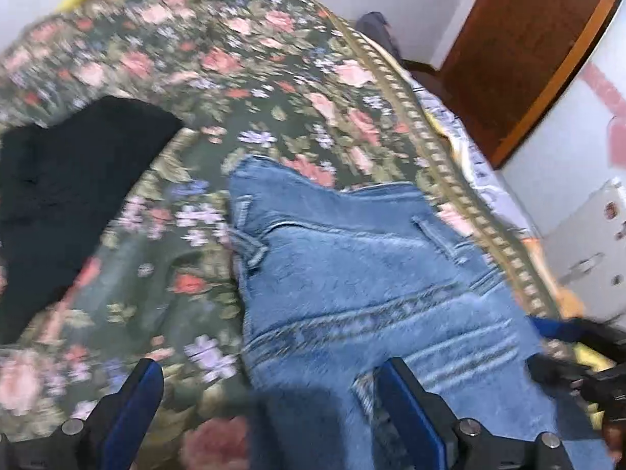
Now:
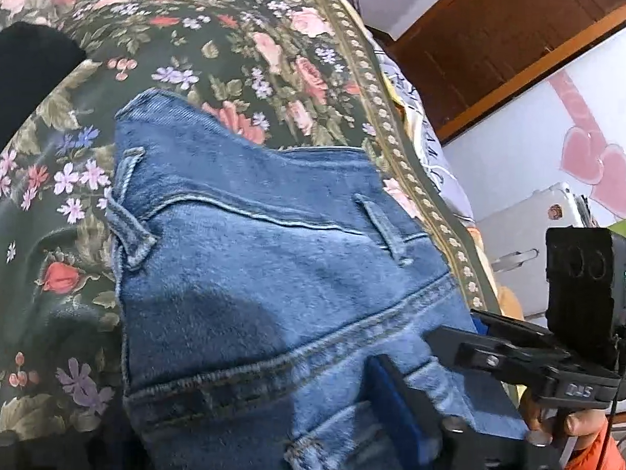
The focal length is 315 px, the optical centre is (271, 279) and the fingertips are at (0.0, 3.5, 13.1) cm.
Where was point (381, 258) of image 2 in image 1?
[437, 257]
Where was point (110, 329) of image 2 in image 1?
[229, 316]
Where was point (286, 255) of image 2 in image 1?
[357, 253]
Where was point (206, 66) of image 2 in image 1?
[278, 127]
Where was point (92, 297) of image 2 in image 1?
[215, 296]
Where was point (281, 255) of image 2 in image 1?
[353, 253]
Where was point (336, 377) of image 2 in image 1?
[403, 329]
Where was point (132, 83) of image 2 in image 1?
[225, 145]
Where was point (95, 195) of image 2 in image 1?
[211, 228]
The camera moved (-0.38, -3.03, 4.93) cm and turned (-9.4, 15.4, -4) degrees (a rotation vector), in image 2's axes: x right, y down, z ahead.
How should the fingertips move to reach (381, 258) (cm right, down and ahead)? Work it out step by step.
Same point in image 1: (437, 257)
Lens distortion: large, but it has little effect on this depth
With the camera's turn undone = (437, 257) rotated by (9.4, -15.4, 4) degrees = (345, 217)
Parallax in y = 217 - 258 = -41 px
Pixels from centre = 217 - 279 = -62 px
Depth = (focal length · move down - pixels from centre · move ahead) / parallax = (315 · (-3.03) - (-62) · 4.93) / (-41) = (-954.45 - (-305.66)) / (-41) = -648.79 / (-41) = 15.8 cm
Right of the camera ≈ 5.8 cm
Down from the camera ≈ -1.1 cm
Offset = (right, down, depth) - fingertips = (5.8, -1.1, 15.8) - (0.0, 3.5, 13.1) = (5.8, -4.6, 2.7) cm
Between the fingers? no
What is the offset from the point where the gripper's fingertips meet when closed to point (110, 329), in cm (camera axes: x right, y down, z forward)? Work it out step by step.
Same point in image 1: (229, 316)
Lens distortion: large, but it has little effect on this depth
With the camera's turn undone = (229, 316) rotated by (9.4, -15.4, 4) degrees = (137, 258)
Parallax in y = 258 - 329 = -71 px
Pixels from centre = 258 - 279 = -21 px
Depth = (focal length · move down - pixels from centre · move ahead) / parallax = (315 · (-3.03) - (-21) · 4.93) / (-71) = (-954.45 - (-103.53)) / (-71) = -850.92 / (-71) = 12.0 cm
Right of the camera ≈ -6.8 cm
Down from the camera ≈ 2.1 cm
Offset = (right, down, depth) - fingertips = (-6.8, 2.1, 12.0) - (0.0, 3.5, 13.1) = (-6.8, -1.4, -1.1) cm
Between the fingers? no
